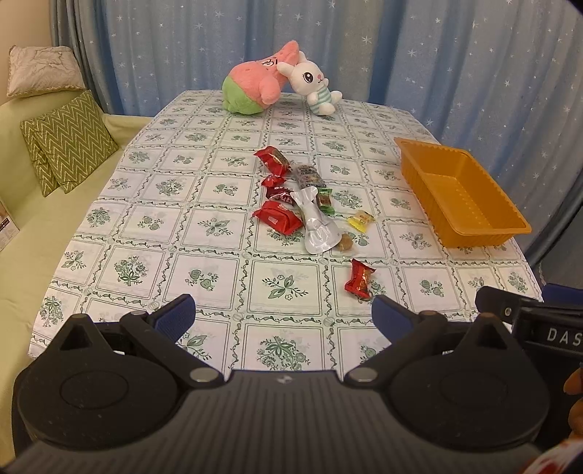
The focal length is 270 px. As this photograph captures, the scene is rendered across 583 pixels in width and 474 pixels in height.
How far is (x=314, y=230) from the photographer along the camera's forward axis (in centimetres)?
36.8

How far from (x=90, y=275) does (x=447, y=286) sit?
1.601 ft

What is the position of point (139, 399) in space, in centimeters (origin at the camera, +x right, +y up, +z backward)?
(-3.3, -3.8, -4.6)

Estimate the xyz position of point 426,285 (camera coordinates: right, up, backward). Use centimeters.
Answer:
(19.2, -7.3, -32.7)

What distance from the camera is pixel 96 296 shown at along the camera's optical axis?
27.4 centimetres

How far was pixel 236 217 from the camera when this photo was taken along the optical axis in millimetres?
389

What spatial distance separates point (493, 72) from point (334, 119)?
666 mm

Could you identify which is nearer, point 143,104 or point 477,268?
point 477,268

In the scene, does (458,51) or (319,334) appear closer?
(319,334)

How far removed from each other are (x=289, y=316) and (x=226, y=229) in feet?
0.497

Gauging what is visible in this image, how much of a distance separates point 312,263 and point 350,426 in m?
0.300

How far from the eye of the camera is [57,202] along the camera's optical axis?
0.838m

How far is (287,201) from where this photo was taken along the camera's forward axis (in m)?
0.415

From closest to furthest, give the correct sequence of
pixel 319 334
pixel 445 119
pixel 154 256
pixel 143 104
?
pixel 319 334 → pixel 154 256 → pixel 445 119 → pixel 143 104

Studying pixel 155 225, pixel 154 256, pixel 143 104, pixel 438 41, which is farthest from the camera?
pixel 143 104

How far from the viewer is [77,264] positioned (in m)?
0.300

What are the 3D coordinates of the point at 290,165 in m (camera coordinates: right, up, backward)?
(0.011, 0.113, -0.464)

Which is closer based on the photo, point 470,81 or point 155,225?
point 155,225

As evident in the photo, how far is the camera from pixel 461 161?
51.2cm

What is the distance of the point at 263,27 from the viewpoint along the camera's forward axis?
0.804 metres

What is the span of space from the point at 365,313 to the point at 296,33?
90.4cm

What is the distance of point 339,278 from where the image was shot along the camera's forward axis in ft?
1.078

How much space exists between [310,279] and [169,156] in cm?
36.8
